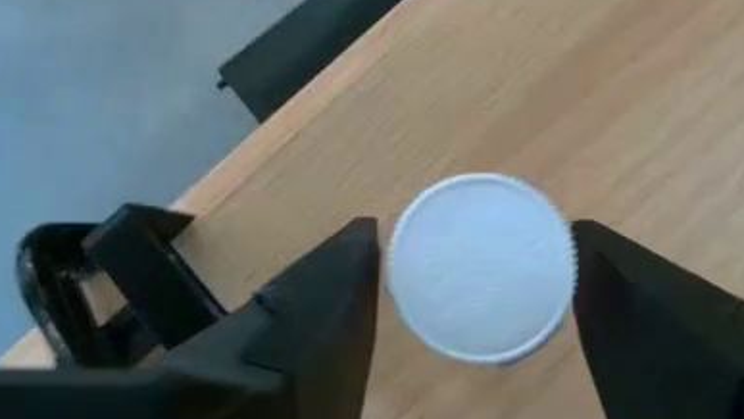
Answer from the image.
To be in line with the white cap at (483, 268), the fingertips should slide 0.3 cm left.
